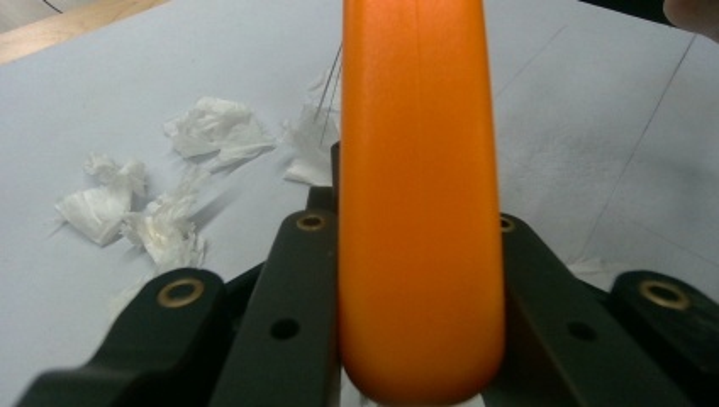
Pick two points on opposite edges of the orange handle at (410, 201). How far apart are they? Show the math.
Physical span ≈ 2.8 cm
Opposite edges: (341, 201), (496, 201)
Span in the image = 496 - 341 = 155 px
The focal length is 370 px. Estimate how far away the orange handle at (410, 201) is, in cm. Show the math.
Distance = focal length × physical span / span in the image = 370 × 2.8 / 155 = 6.7 cm
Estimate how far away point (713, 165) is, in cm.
22.4
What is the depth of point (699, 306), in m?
0.061
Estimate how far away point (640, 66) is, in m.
0.290
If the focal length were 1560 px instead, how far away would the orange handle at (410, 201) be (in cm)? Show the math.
Distance = focal length × physical span / span in the image = 1560 × 2.8 / 155 = 28.2 cm
